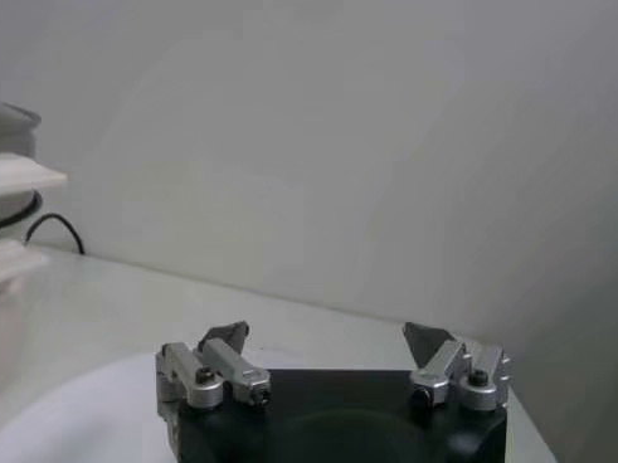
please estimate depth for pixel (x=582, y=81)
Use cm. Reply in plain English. From where the picture was taken, pixel (x=582, y=81) is about 49.7 centimetres away.
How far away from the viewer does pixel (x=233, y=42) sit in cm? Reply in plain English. The image puts pixel (x=233, y=42) at a depth of 54.0 centimetres.
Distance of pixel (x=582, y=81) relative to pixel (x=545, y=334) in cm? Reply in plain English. Straight-line distance, pixel (x=545, y=334) to pixel (x=582, y=81): 33.9 centimetres.
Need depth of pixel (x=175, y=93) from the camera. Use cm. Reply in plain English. Pixel (x=175, y=93) is at a depth of 56.5 centimetres.
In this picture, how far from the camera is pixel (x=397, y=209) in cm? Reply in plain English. The camera is separated from pixel (x=397, y=209) by 56.1 centimetres.
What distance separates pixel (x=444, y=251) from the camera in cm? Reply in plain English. From the look of it, pixel (x=444, y=251) is 56.8 centimetres from the camera.
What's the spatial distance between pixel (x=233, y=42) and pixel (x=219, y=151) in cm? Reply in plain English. The distance separating pixel (x=233, y=42) and pixel (x=219, y=151) is roughly 14.4 centimetres.
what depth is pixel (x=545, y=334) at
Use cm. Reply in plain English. Pixel (x=545, y=334) lies at roughly 58.1 centimetres from the camera.
